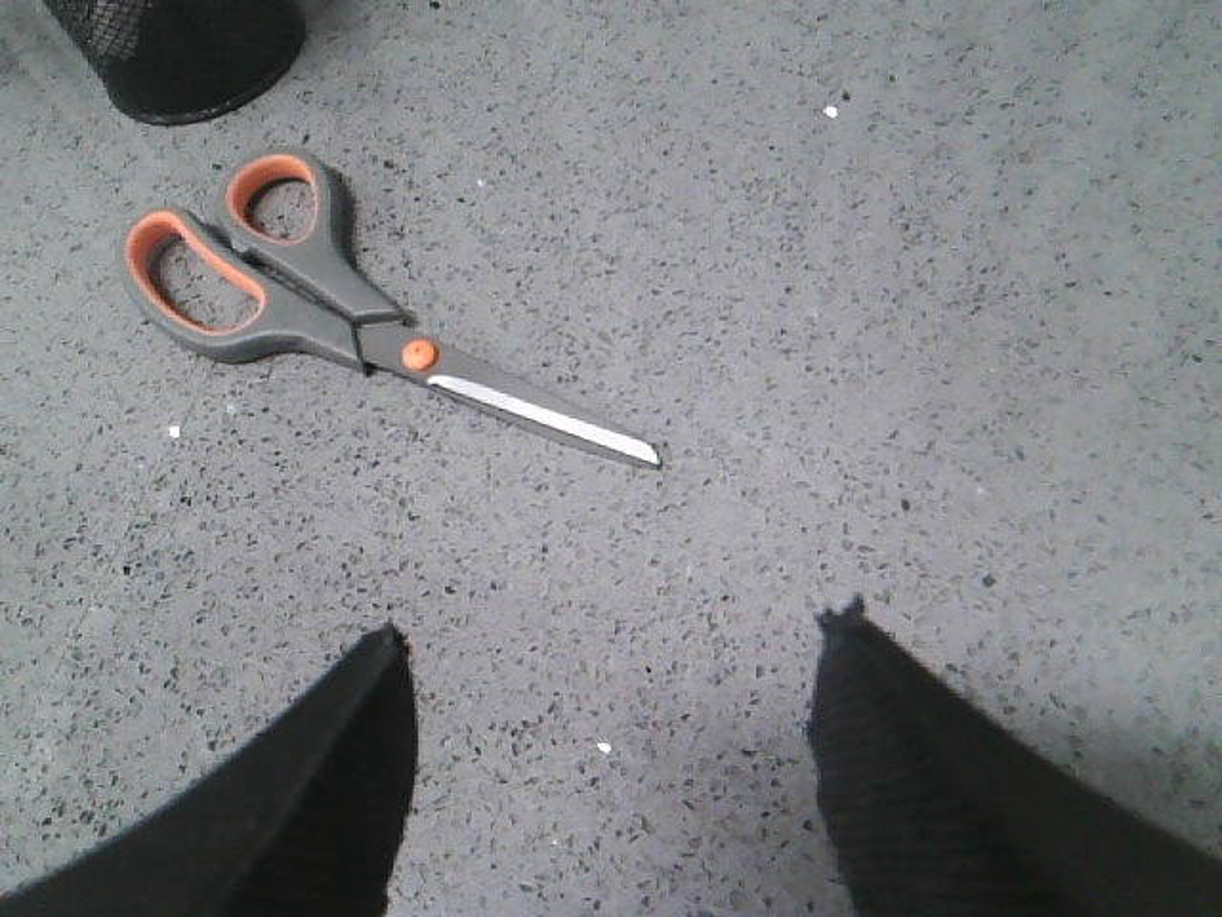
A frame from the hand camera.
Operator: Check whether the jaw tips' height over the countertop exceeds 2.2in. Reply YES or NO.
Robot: YES
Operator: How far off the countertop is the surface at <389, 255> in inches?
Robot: 0.0
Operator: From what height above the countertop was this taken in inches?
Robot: 9.1
